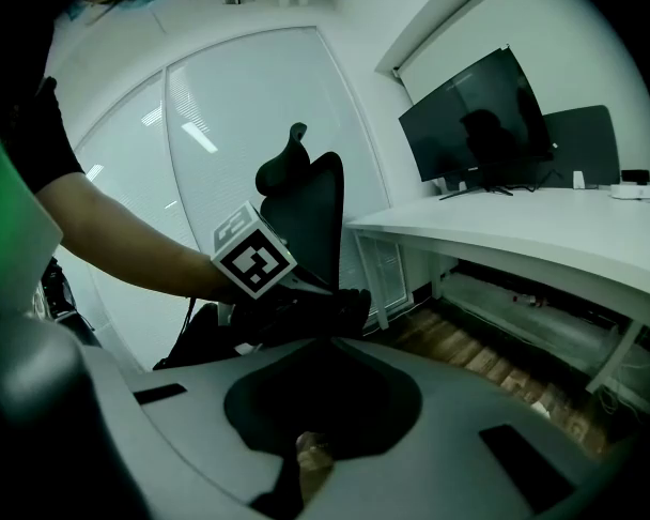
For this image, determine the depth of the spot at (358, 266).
105.4 centimetres
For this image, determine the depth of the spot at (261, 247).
16.1 centimetres
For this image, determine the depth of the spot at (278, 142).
80.3 centimetres
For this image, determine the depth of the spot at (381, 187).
98.5 centimetres
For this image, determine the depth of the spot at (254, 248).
15.9 centimetres
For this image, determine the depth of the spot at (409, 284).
120.9 centimetres
